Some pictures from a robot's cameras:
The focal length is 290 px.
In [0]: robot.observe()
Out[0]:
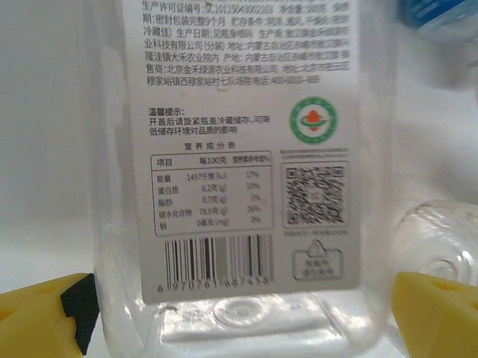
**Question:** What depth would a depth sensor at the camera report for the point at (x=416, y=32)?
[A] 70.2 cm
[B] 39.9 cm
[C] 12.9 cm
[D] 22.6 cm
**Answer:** [C] 12.9 cm

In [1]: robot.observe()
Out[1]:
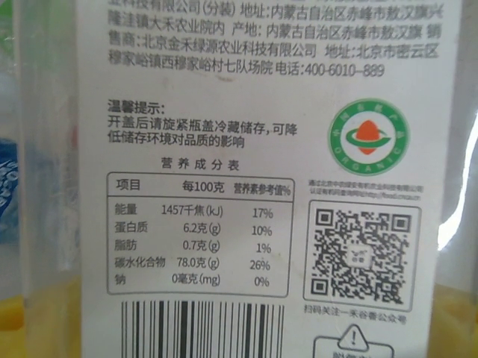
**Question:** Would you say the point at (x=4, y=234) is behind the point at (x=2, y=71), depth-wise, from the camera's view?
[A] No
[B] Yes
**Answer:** [A] No

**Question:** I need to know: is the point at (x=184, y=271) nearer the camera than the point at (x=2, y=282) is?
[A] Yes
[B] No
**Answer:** [A] Yes

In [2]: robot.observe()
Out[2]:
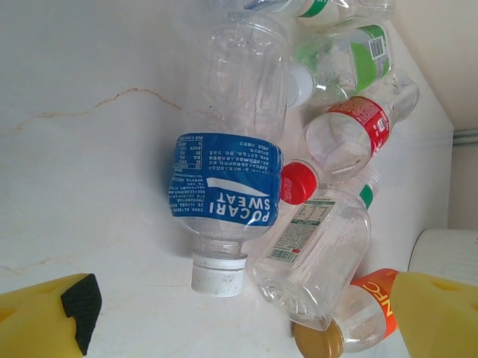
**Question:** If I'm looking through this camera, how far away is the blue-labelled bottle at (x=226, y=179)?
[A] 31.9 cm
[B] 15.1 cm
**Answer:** [B] 15.1 cm

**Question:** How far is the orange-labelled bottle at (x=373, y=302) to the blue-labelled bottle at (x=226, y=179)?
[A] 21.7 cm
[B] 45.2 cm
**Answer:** [A] 21.7 cm

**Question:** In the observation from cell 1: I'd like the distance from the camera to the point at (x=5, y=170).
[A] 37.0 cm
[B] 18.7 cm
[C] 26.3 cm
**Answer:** [B] 18.7 cm

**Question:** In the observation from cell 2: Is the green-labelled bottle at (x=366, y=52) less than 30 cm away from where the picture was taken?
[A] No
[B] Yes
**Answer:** [B] Yes

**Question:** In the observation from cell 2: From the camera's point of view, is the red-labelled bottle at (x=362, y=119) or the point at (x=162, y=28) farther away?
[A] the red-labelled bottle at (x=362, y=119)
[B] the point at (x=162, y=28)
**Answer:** [A] the red-labelled bottle at (x=362, y=119)

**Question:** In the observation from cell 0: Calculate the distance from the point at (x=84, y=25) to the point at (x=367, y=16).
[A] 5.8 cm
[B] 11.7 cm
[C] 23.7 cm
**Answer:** [B] 11.7 cm

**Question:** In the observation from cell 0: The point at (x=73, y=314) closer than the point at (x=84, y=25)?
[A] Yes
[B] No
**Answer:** [A] Yes

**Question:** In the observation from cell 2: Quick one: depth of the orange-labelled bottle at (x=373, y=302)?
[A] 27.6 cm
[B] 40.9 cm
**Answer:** [A] 27.6 cm

